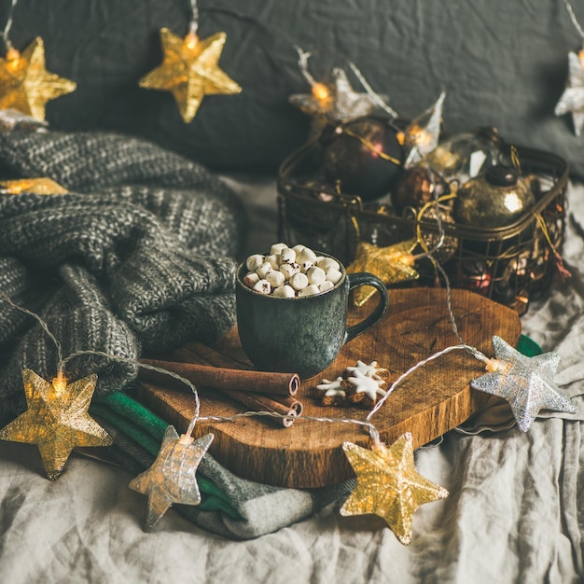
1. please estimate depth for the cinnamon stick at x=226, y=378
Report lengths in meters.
0.903 meters.
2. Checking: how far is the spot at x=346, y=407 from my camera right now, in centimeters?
89.5 centimeters.
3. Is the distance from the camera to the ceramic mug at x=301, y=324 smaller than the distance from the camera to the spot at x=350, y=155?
Yes.
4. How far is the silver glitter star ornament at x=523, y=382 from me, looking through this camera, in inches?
35.7 inches.
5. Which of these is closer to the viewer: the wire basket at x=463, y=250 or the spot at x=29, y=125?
The wire basket at x=463, y=250.
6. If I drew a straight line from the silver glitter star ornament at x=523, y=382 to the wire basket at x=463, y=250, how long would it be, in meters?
0.157 meters.
